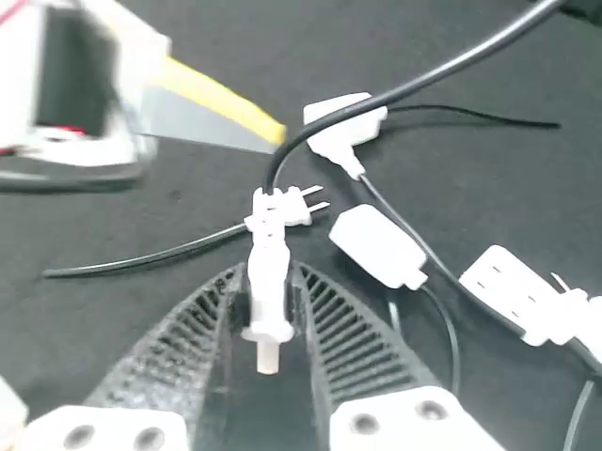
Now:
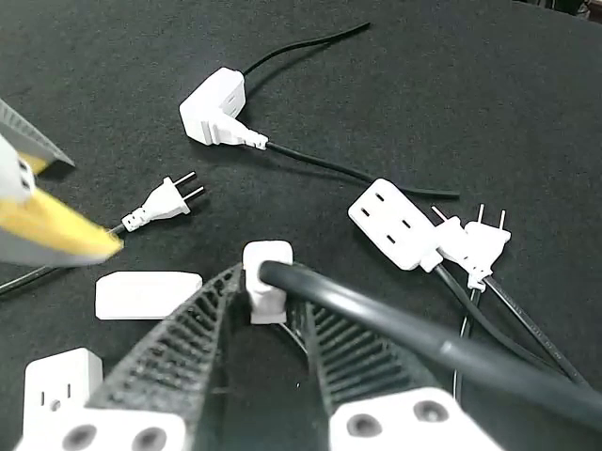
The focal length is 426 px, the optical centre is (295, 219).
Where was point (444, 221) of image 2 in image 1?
[566, 291]
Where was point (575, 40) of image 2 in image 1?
out of view
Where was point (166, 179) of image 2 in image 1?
[292, 188]
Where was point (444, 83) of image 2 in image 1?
[586, 143]
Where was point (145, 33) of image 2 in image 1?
[289, 42]
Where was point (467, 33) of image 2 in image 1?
out of view
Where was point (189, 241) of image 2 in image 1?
[305, 253]
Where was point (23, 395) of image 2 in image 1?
hidden
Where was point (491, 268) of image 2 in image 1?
out of view
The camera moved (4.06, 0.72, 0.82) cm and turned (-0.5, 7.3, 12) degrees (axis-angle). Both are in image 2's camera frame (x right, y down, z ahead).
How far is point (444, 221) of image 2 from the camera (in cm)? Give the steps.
Same point in image 1: (566, 291)
Lens distortion: small
Corrected for the turn = (566, 291) rotated by (0.5, -7.3, -12) degrees = (503, 234)
Parallax in x = 503 − 444 = 59 px
Pixels from centre = 503 − 295 = 208 px
Depth = (focal length × move right − pixels from centre × move ahead) ÷ parallax = (426 × 4.06 − 208 × 0.82) ÷ 59 = (1729.56 − 170.56) ÷ 59 = 1559 ÷ 59 = 26.4 cm
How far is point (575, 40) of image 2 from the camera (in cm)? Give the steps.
Same point in image 1: out of view, so can't triangulate
Depth by eye ≈ 34.5 cm
